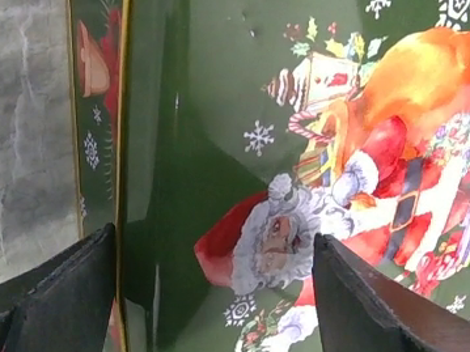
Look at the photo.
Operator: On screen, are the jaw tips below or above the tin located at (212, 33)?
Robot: Below.
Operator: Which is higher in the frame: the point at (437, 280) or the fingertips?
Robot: The fingertips.
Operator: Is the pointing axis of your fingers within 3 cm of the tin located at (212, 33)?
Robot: No.
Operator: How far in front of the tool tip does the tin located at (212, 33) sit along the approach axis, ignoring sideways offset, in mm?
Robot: 8 mm.
